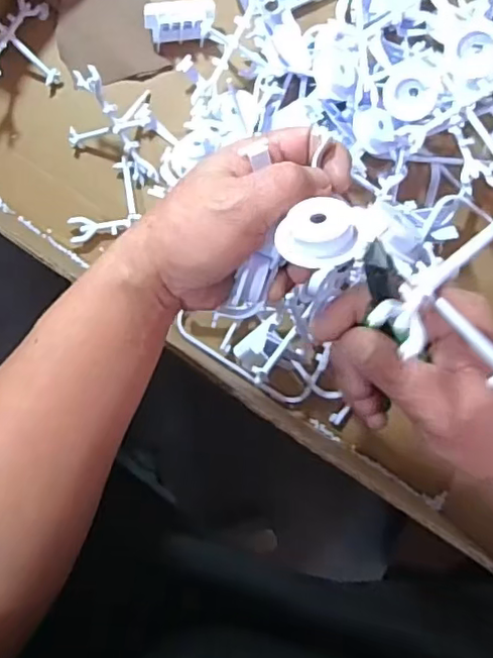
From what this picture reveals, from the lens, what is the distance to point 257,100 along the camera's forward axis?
50.9cm

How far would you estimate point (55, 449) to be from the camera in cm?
28.8

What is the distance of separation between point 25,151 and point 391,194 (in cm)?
32.4

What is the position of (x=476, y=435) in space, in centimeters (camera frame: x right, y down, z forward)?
(10.4, 4.6, 30.3)

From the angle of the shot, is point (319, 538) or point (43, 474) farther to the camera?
point (319, 538)

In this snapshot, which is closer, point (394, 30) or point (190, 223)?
point (190, 223)

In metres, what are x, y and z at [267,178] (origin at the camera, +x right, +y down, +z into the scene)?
(0.010, -0.074, 0.285)

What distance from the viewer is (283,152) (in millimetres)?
313

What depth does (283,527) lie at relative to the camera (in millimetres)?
865

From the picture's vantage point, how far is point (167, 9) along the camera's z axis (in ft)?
1.54

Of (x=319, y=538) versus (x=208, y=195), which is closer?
(x=208, y=195)

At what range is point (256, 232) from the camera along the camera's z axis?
289 mm

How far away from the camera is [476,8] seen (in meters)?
0.49

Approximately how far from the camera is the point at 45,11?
49.4 cm

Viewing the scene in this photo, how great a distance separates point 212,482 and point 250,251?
23.73 inches

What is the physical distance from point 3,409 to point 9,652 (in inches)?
4.43

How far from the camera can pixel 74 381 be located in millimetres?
292

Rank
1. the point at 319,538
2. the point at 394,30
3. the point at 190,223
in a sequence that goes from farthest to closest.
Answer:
the point at 319,538, the point at 394,30, the point at 190,223

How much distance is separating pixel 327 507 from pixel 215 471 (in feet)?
0.52

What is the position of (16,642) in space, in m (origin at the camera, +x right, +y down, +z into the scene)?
(-0.112, 0.148, 0.305)

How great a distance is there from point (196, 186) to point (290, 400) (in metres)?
0.29

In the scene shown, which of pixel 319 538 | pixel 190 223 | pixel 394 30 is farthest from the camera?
pixel 319 538

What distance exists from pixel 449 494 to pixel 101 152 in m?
0.42
